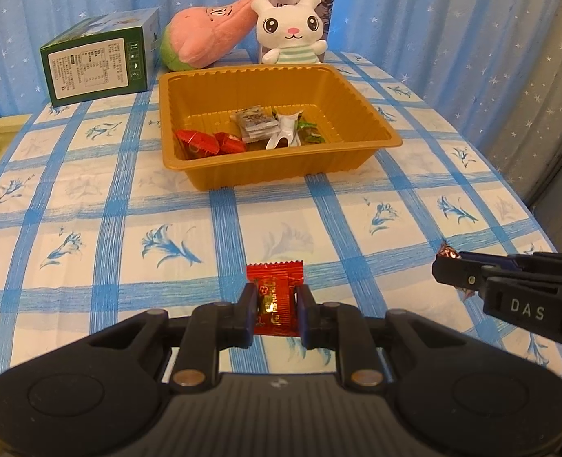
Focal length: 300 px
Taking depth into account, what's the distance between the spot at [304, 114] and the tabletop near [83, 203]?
Approximately 13.4 in.

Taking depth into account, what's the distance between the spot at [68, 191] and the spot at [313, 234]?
Approximately 11.6 in.

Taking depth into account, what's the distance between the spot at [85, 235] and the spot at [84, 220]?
Approximately 0.8 in.

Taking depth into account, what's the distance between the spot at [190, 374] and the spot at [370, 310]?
Approximately 8.9 in.

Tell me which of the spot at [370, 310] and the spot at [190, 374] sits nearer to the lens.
The nearer one is the spot at [190, 374].

